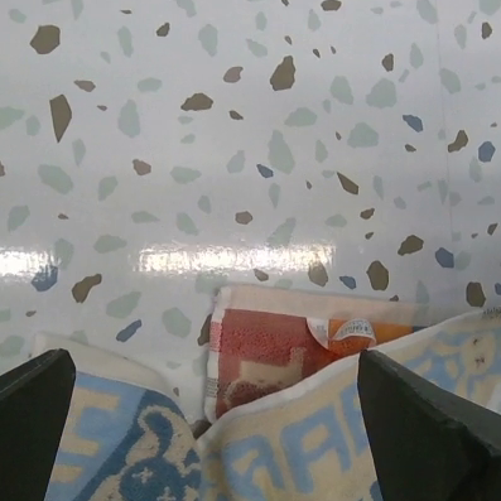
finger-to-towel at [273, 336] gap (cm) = 14.4
